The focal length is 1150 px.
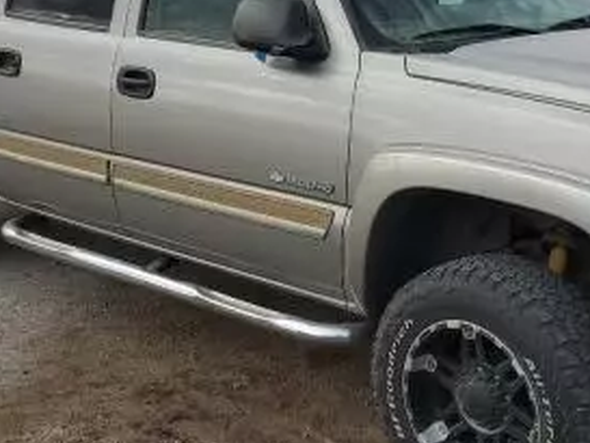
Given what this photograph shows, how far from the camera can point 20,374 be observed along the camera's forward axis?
473cm

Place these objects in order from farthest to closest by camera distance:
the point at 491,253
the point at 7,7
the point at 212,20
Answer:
the point at 7,7
the point at 212,20
the point at 491,253

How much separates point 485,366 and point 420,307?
0.26 meters

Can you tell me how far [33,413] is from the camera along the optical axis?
4351 millimetres

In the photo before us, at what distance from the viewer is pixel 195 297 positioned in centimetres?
432

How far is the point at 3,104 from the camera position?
495 cm

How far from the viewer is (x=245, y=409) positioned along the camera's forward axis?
4.38 metres

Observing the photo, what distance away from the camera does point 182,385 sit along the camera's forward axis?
15.1 ft

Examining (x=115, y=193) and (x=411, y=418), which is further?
(x=115, y=193)

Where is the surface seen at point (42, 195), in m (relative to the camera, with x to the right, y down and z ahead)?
(-1.05, -0.11, 4.93)

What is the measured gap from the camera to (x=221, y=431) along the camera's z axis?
420cm

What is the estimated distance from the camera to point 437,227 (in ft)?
12.3

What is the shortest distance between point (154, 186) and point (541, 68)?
63.7 inches

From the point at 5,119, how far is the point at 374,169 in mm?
2081

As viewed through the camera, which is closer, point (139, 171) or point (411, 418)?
point (411, 418)

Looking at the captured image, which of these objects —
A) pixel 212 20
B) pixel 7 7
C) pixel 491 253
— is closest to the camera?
pixel 491 253

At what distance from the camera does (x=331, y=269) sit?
12.4ft

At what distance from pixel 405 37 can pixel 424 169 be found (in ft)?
1.84

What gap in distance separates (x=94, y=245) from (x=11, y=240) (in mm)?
1003

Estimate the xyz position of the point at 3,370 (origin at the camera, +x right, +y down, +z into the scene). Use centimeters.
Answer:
(-116, 59, 478)

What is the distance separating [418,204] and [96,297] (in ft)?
8.20

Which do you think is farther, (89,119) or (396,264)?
(89,119)

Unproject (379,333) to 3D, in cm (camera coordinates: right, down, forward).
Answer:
(26, 35, 358)
